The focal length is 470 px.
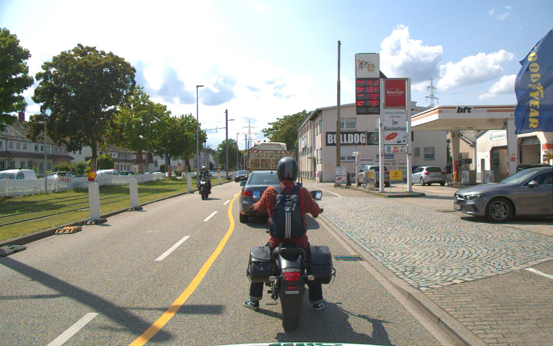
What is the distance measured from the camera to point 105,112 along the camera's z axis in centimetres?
4393

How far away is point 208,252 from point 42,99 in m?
36.1

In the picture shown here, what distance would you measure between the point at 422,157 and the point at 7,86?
158 ft

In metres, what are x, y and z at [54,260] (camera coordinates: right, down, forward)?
(-4.04, 1.54, 8.31)

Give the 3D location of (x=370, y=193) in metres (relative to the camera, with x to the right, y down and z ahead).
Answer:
(4.91, 1.23, 25.58)

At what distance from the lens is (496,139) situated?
4578 centimetres

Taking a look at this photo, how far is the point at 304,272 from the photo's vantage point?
4.52 m

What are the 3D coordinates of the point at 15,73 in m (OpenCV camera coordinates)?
(-14.07, -4.87, 24.64)

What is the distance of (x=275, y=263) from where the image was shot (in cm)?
452

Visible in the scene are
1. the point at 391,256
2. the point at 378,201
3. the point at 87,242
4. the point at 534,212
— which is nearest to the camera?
the point at 391,256

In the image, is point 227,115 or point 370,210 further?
point 227,115

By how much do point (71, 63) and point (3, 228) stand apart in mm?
29242

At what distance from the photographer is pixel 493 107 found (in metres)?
28.6

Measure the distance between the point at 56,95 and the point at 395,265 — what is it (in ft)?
135

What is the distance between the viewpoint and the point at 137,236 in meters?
11.0

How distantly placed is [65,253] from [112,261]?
1.77 meters

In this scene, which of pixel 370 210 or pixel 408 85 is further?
pixel 408 85

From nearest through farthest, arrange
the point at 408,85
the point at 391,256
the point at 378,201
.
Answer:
1. the point at 391,256
2. the point at 378,201
3. the point at 408,85

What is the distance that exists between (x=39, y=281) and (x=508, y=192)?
434 inches

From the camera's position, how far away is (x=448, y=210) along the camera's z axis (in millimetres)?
15810

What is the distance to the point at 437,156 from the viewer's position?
60103 mm

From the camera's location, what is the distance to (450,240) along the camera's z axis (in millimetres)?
9393

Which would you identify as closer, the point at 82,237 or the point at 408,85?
the point at 82,237
